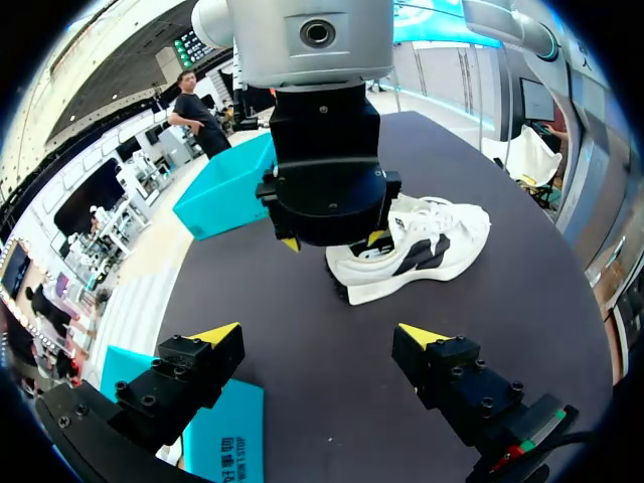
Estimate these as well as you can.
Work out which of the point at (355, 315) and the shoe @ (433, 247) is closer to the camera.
the shoe @ (433, 247)
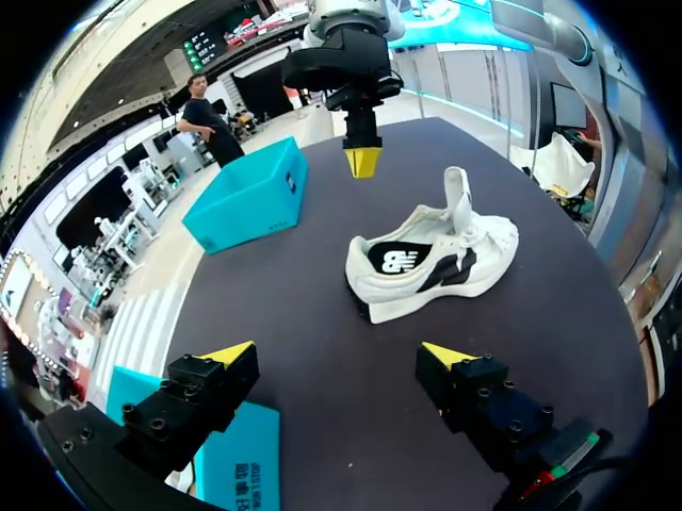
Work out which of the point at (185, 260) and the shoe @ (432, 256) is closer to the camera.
the shoe @ (432, 256)
